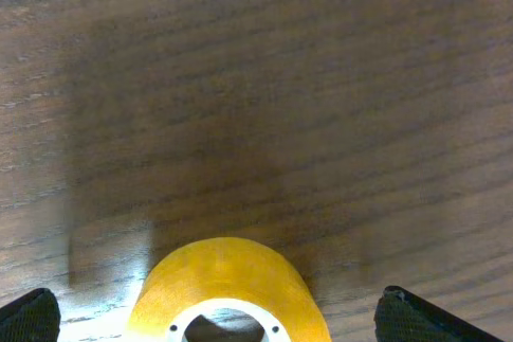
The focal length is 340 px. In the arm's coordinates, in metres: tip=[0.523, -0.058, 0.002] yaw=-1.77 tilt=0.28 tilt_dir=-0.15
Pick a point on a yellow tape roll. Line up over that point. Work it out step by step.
Yellow tape roll: at (223, 273)
Spot straight below the gripper: (211, 315)
Gap right in the picture ≈ 0.002 m
Gap up in the picture ≈ 0.015 m
Picture right, in the arm's axes = (cos(yaw), sin(yaw)) = (cos(-1.77), sin(-1.77)) = (-0.198, -0.980)
Picture up, in the arm's axes = (-sin(yaw), cos(yaw)) = (0.980, -0.198)
Move = gap right × picture right + gap up × picture up = 0.002 × (-0.198, -0.980) + 0.015 × (0.980, -0.198) = (0.014, -0.005) m
Target = tip + move = (0.523, -0.058) + (0.014, -0.005) = (0.537, -0.063) m
Distance to move = √(0.014² + (-0.005)²) = 0.015 m
Lined up before moving (within 0.02 m)? 0.015 < 0.02, so yes
